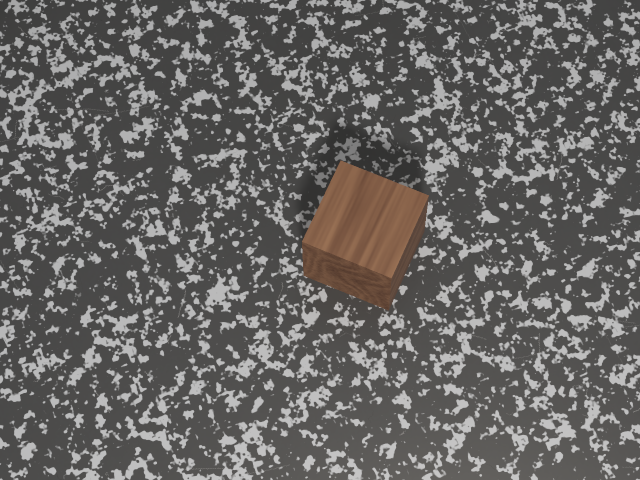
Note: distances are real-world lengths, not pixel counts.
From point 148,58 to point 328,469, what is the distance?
0.781 ft

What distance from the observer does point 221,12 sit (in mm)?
907

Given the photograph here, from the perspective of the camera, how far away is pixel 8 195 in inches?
34.23

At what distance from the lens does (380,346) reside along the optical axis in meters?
0.838

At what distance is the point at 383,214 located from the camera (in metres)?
0.814

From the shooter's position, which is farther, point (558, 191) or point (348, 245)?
point (558, 191)

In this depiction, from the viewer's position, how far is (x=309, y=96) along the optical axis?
888mm

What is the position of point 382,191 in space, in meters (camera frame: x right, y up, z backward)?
(0.030, 0.023, -0.819)

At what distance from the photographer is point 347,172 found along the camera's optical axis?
82.3 centimetres

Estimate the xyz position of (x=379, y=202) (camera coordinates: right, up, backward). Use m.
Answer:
(0.028, 0.018, -0.817)

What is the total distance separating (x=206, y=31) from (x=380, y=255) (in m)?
0.175

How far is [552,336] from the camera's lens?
0.839m

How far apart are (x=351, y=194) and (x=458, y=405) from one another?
0.114 metres

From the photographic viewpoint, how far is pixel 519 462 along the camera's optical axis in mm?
816

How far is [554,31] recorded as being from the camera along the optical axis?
90.1 centimetres

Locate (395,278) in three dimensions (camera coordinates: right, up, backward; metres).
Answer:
(0.036, -0.018, -0.819)

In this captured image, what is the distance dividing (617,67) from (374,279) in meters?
0.186

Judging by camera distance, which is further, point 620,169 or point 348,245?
point 620,169

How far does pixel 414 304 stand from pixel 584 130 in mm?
129

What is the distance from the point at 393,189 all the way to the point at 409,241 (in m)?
0.026
